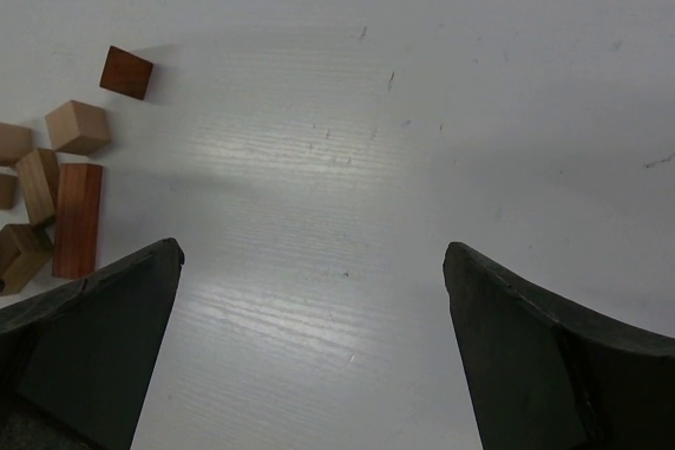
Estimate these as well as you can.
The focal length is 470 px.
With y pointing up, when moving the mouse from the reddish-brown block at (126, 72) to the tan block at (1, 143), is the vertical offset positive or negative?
Negative.
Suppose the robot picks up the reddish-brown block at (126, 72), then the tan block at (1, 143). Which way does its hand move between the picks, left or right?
Left.
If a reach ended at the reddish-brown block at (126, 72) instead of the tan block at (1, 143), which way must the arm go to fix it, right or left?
Left.
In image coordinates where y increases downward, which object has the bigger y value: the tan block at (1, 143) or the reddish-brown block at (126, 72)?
The tan block.
